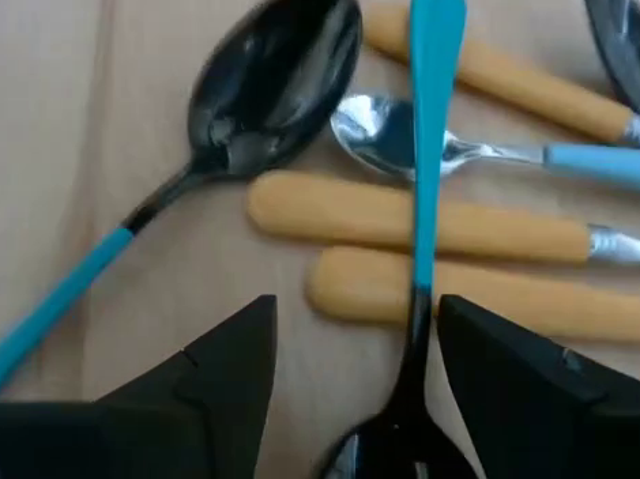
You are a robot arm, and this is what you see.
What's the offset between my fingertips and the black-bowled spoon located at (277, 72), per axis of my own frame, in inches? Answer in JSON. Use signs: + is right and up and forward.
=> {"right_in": -0.8, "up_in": 2.2, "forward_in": 1.3}
